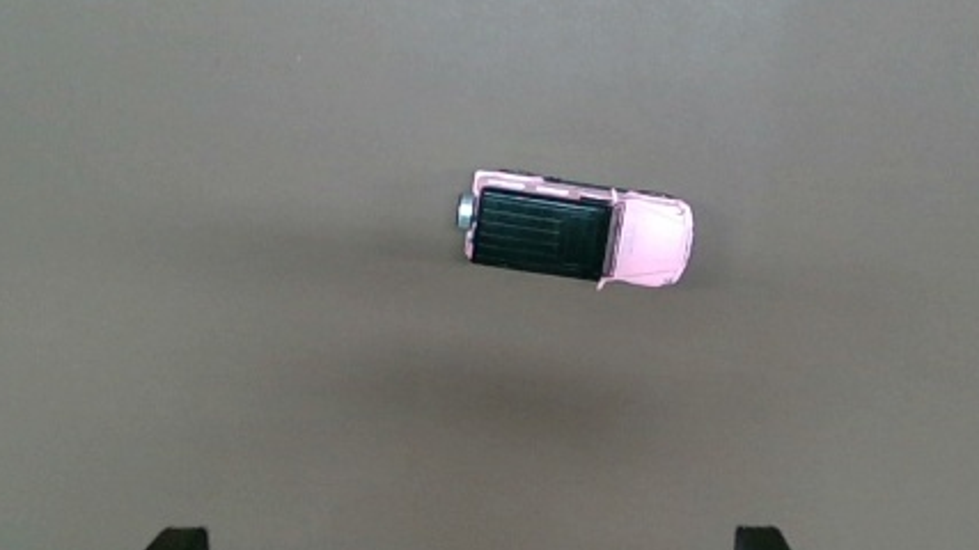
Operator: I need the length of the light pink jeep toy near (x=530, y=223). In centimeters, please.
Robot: 12.9 cm
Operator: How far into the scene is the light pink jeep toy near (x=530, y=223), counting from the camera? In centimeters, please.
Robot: 47.0 cm
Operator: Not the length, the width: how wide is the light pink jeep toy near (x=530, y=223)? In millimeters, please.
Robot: 49 mm
